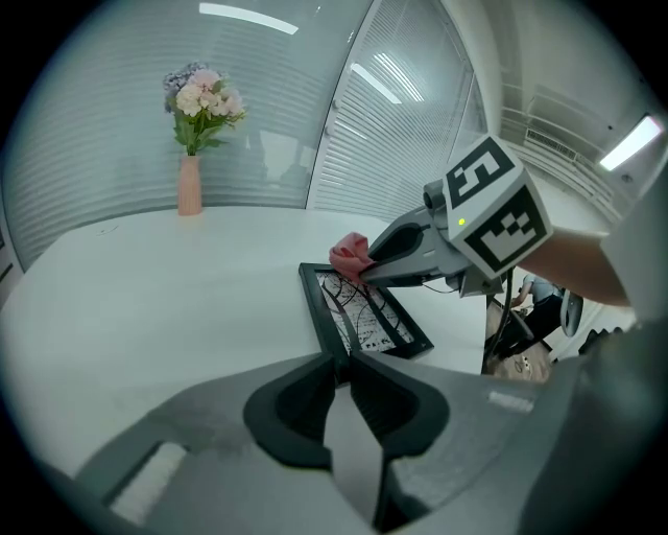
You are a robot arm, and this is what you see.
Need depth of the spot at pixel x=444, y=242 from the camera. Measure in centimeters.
Its depth is about 12.4 centimeters.

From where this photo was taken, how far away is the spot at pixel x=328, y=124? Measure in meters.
It's about 0.388 meters away.

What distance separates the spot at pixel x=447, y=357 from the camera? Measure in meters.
About 0.155 meters from the camera.

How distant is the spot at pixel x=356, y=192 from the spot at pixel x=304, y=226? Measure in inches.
Around 14.6 inches, point to point.

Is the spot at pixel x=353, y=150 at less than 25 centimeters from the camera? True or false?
False

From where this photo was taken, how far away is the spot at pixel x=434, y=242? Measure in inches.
It's 5.2 inches away.

